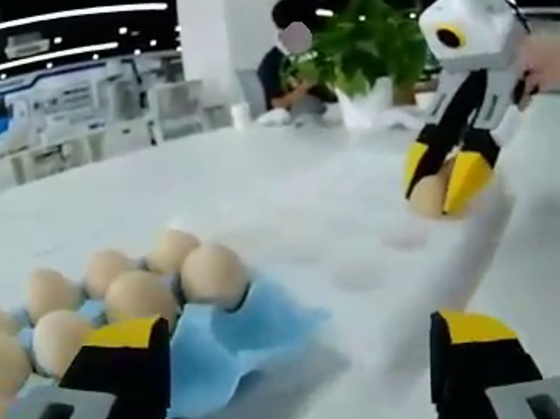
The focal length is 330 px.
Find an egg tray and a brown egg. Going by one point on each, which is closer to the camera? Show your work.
Egg tray: at (220, 346), depth ≈ 14.2 cm
Brown egg: at (212, 276), depth ≈ 17.5 cm
Comparison: 14.2 < 17.5
Closer: egg tray
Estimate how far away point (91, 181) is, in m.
0.640
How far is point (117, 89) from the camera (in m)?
3.054
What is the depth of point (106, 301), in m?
0.147
